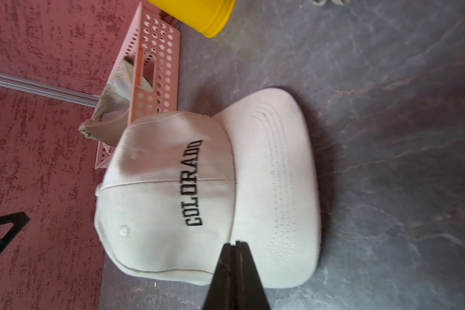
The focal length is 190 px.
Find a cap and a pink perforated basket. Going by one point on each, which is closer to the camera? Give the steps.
Cap: pixel (206, 182), depth ≈ 17.6 cm
Pink perforated basket: pixel (151, 42), depth ≈ 35.0 cm
Depths: 17.6 < 35.0
Closer to the camera: cap
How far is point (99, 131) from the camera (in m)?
0.442
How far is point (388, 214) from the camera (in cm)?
11.5
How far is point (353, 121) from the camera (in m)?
0.136
